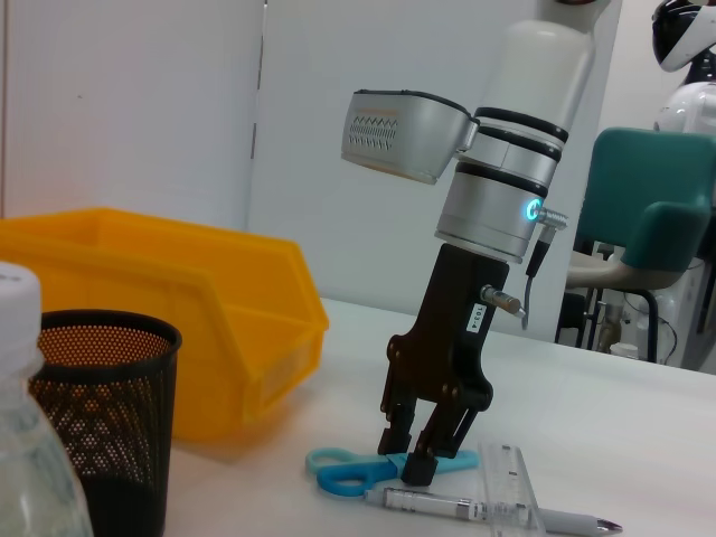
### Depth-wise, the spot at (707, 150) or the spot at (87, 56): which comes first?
The nearer one is the spot at (87, 56).

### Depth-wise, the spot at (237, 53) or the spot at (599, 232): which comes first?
The nearer one is the spot at (237, 53).

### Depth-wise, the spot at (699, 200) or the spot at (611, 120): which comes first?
The nearer one is the spot at (699, 200).

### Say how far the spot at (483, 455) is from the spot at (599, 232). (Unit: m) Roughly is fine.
It comes to 1.4 metres.

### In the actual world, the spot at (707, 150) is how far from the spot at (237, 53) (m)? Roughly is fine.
Straight line: 1.2 metres.

